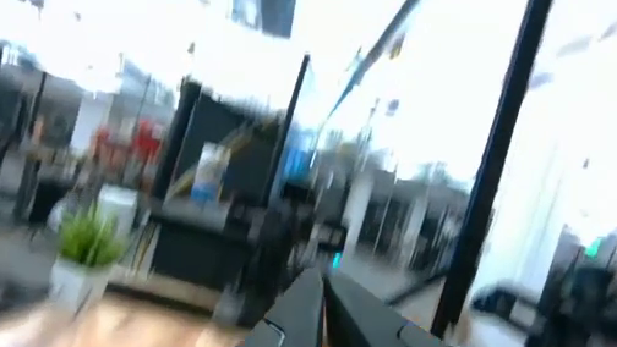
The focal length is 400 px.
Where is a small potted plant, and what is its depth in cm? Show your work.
Location: (92, 248)
Edge pixels: (59, 246), (110, 272)
Span in the image = √((110 - 59)² + (272 - 246)²) = 57 px
Real span ≈ 9.5 cm
Distance = focal length · real span / span in the image = 400 · 9.5 / 57 = 66.7 cm
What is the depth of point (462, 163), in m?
3.420
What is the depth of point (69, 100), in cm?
335.3
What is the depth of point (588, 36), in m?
2.347
